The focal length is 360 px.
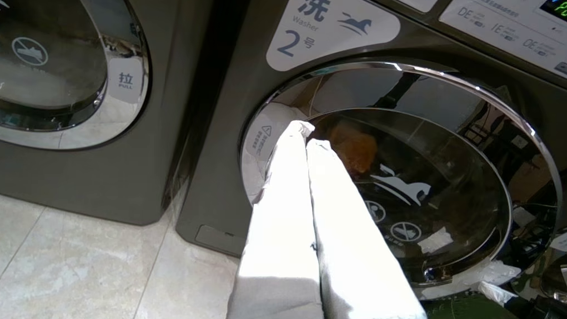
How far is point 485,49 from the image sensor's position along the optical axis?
0.53 meters

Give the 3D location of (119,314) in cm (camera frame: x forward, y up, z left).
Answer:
(96.9, -42.5, 45.1)

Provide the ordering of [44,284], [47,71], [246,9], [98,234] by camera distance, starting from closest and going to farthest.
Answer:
[246,9], [47,71], [44,284], [98,234]

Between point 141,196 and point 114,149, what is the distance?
0.20 metres

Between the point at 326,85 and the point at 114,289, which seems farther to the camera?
the point at 114,289

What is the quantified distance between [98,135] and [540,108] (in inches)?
33.10

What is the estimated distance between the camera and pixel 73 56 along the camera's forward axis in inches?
25.23

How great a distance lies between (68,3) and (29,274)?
2.507ft

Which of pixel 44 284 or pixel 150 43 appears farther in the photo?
pixel 44 284

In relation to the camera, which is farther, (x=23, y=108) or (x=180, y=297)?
(x=180, y=297)

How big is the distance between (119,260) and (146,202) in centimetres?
20.6

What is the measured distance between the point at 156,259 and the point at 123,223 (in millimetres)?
157

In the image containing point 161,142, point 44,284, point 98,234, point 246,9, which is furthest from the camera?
point 98,234

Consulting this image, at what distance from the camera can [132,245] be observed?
43.02 inches

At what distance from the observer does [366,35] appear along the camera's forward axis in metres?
0.53

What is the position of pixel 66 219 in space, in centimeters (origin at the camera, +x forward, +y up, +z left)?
(107.1, -18.1, 65.6)

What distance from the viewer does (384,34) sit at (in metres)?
0.53

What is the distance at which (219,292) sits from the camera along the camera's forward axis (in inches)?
43.22

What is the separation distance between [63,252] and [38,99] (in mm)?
498

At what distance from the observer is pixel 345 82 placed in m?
0.60

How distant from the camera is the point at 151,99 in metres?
0.70

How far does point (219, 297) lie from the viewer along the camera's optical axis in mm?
1088

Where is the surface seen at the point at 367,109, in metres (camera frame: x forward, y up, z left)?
(0.632, 0.084, -0.143)
